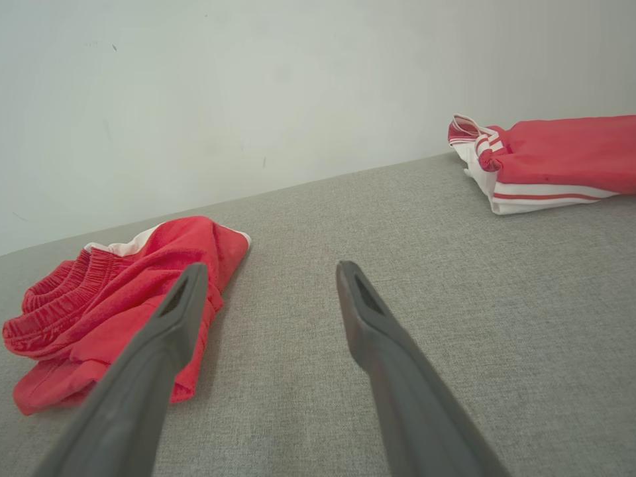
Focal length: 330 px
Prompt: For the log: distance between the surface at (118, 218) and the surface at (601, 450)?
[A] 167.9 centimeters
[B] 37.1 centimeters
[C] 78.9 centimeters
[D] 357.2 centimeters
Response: C

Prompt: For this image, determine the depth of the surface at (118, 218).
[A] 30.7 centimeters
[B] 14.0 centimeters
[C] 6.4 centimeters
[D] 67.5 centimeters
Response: D

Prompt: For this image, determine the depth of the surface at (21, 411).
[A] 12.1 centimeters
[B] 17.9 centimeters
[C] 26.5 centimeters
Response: B

